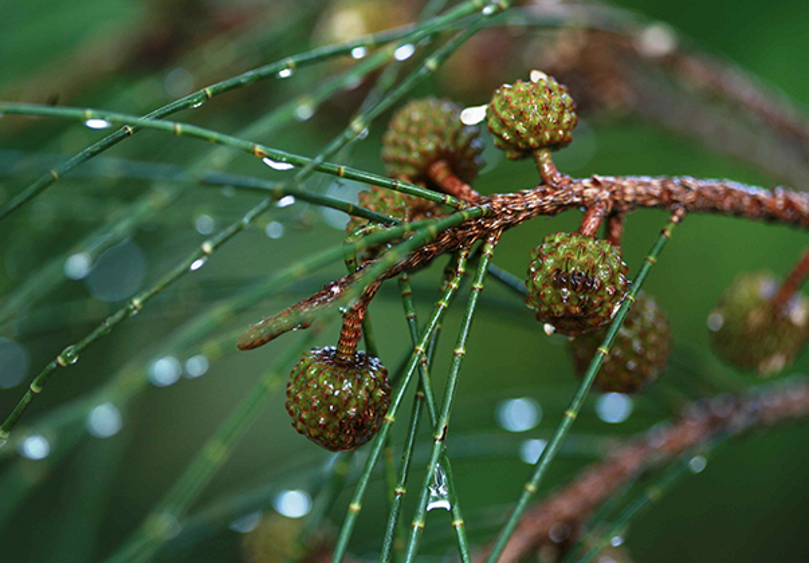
**Question:** check: width of the spiky green cone at pixel [576, 282] < 30mm? Yes or no?
**Answer:** yes

**Question:** how far away is the spiky green cone at pixel [576, 282] from the camera in this shot
Give it in millimetres. Leave out the unit.
**Answer:** 136

